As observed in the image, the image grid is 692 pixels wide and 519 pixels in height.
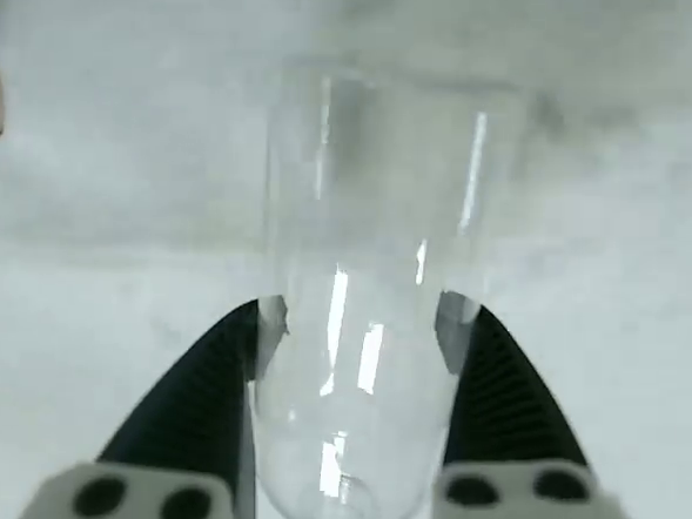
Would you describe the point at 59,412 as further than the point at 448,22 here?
Yes

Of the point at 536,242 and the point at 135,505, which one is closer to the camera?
the point at 135,505

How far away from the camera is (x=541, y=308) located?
165 millimetres

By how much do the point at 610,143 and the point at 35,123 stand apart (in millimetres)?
158

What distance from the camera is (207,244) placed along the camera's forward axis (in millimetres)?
164

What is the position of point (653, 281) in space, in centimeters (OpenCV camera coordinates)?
(9.4, 0.7, 15.8)

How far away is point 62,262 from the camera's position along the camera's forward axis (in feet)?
0.56

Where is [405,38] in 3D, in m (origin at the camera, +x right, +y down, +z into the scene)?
(0.015, -0.056, 0.133)

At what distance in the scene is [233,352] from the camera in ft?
0.37

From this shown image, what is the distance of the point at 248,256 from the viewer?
164 mm

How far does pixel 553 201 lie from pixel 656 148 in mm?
29

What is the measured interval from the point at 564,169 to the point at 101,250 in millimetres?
140

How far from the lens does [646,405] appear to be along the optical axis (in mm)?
180

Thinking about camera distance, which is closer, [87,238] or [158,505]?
[158,505]

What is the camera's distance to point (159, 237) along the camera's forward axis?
0.539 ft

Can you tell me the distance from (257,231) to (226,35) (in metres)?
0.05

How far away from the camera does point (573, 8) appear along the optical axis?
12.6cm
